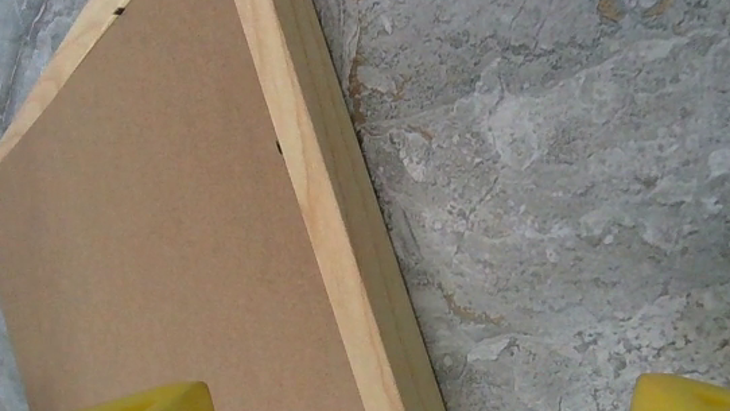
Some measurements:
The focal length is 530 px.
Q1. How far are the tips of the gripper jaws from the brown backing board seen at (150, 249) in centimeters? Format: JSON
A1. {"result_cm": 16.3}

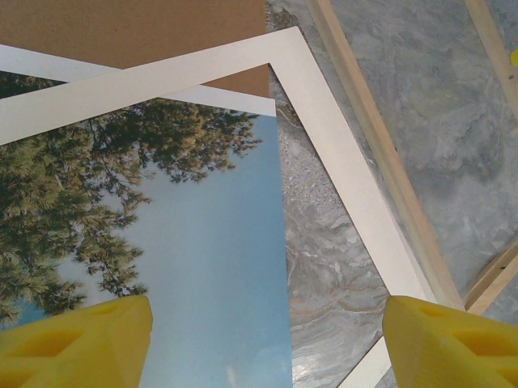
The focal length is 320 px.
Q2. How far are the tips of the gripper jaws from the brown backing board seen at (121, 34) in centimeters? Format: JSON
A2. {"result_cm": 21.8}

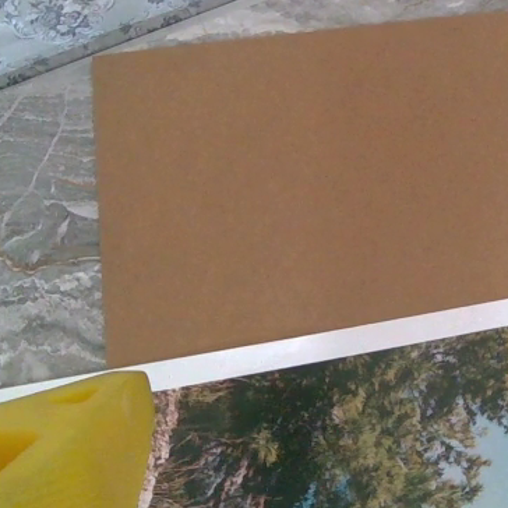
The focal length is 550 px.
Q3. How far are the tips of the gripper jaws from the brown backing board seen at (311, 182) in centimeters? Format: JSON
A3. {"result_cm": 27.2}

